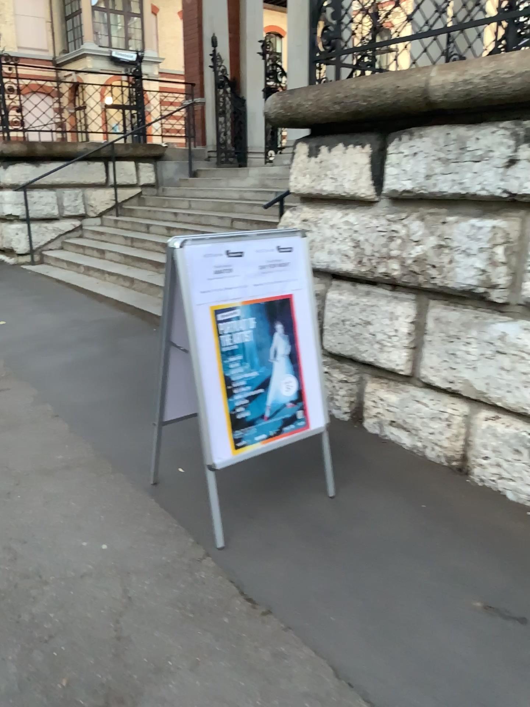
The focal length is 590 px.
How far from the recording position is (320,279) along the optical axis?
3.46m

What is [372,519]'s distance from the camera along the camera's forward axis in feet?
8.07

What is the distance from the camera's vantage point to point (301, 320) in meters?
2.42

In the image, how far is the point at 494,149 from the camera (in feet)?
8.26

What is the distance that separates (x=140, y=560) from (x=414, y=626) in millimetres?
993

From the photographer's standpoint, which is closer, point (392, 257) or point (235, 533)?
point (235, 533)

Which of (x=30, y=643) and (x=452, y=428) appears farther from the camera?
(x=452, y=428)

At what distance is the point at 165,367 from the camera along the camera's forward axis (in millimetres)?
2439

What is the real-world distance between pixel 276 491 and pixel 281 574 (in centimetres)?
55

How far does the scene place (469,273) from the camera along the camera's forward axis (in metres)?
2.67

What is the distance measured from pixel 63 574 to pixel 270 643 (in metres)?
0.80

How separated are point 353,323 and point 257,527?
53.2 inches

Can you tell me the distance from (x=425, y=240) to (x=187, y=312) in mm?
1331

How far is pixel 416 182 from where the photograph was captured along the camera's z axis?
9.30 ft

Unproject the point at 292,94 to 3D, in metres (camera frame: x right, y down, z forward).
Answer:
(0.16, -1.43, 3.34)

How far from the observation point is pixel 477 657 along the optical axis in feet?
5.87

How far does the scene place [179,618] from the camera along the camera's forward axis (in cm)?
192

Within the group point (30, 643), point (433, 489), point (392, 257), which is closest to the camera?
point (30, 643)

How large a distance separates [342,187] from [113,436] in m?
1.84

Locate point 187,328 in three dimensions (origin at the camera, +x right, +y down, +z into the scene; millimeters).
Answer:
(-280, -63, 2164)

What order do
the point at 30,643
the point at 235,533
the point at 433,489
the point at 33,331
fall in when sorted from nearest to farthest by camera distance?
1. the point at 30,643
2. the point at 235,533
3. the point at 433,489
4. the point at 33,331

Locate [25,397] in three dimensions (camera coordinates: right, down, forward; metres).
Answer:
(-1.48, 0.32, 3.63)

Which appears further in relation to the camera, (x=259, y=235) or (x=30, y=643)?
(x=259, y=235)
